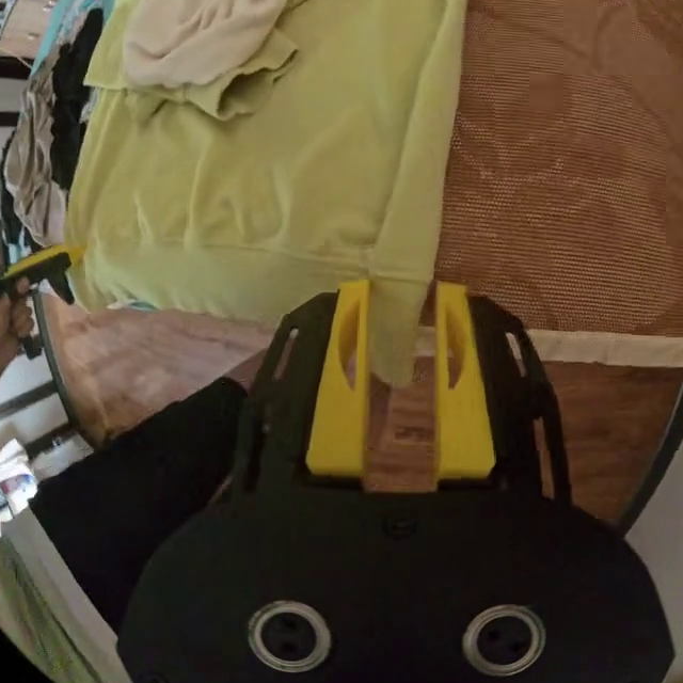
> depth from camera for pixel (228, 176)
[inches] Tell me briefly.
Seen from the camera, pixel (228, 176) lies at a depth of 8.6 in.
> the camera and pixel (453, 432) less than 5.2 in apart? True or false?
true
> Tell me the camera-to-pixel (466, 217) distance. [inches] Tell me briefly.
The z-distance from the camera to pixel (466, 217) is 6.5 in.
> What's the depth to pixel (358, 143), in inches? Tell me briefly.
The distance from the camera to pixel (358, 143) is 6.9 in.
